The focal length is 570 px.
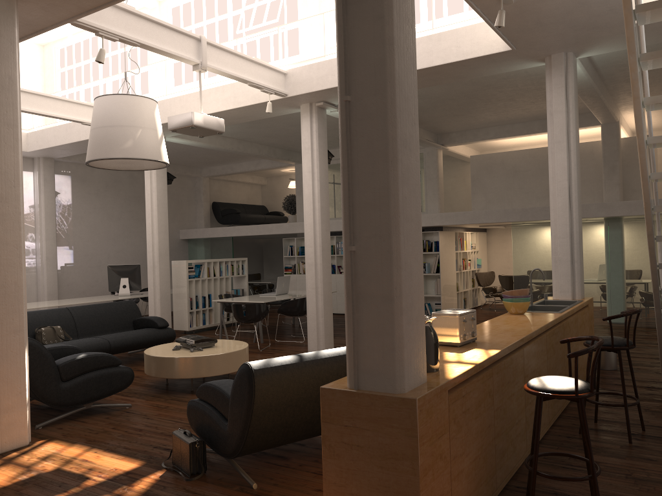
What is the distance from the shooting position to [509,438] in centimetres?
495

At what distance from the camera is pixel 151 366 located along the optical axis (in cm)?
854

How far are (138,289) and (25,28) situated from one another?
10.0m

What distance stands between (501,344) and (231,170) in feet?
56.4

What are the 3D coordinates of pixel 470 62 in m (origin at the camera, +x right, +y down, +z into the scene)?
(2.23, -2.98, 9.20)

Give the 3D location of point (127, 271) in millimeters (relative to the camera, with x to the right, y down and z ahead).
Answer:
(-5757, 666, 16182)

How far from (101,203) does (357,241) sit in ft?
55.1

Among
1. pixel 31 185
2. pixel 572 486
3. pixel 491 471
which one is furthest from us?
pixel 31 185

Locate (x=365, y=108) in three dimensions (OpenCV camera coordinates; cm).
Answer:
(22, -87, 357)

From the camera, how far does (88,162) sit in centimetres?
956

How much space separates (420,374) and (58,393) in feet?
17.2

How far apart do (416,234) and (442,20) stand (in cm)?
790

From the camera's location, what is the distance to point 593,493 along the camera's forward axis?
177 inches

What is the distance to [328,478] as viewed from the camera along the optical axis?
371 centimetres

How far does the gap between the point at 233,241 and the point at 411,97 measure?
67.7 ft

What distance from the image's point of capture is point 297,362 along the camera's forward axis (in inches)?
198

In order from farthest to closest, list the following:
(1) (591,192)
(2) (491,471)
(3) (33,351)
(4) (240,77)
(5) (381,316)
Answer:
1. (1) (591,192)
2. (4) (240,77)
3. (3) (33,351)
4. (2) (491,471)
5. (5) (381,316)

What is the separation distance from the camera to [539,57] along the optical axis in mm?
9076

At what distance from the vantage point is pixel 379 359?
3.55 metres

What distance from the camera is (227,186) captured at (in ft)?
77.4

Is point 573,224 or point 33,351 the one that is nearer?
point 33,351

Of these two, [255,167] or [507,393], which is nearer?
[507,393]

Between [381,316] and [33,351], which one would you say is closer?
[381,316]
